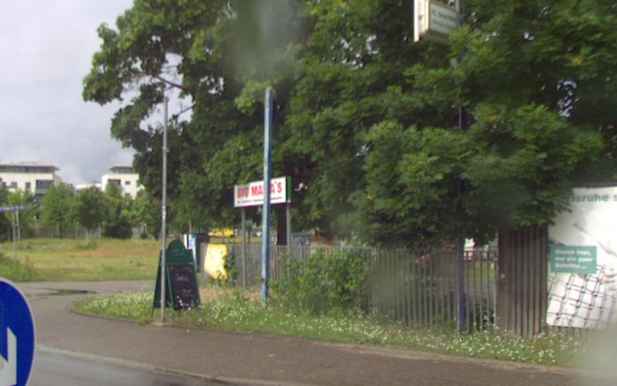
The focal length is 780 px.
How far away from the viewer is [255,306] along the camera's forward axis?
1350 centimetres

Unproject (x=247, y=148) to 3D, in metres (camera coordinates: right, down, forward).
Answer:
(-1.35, -0.94, 16.92)

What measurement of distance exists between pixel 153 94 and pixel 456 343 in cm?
1305

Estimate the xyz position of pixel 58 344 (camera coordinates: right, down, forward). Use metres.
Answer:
(-3.61, 2.12, 10.81)

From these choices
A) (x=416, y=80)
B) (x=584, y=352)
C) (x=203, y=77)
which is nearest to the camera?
(x=584, y=352)

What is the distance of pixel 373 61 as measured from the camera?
11707mm

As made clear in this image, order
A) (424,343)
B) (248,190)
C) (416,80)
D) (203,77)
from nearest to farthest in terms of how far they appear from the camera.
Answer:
(424,343) → (416,80) → (248,190) → (203,77)

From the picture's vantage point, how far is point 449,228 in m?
10.4

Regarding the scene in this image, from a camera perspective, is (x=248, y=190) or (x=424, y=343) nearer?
(x=424, y=343)

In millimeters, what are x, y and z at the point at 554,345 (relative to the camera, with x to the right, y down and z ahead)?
(2695, 1664, 9134)

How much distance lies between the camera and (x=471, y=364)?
345 inches

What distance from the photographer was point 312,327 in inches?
442

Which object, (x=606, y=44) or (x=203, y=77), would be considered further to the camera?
(x=203, y=77)

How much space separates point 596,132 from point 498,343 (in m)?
2.72

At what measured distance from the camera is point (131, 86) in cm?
1887

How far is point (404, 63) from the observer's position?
11.2 m

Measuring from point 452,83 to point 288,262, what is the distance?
6245mm

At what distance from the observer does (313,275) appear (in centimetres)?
1479

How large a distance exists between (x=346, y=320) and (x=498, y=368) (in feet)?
14.1

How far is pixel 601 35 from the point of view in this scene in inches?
377

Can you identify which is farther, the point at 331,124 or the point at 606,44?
the point at 331,124

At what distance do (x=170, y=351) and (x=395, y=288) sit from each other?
14.4ft

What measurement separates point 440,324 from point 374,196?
10.8 feet
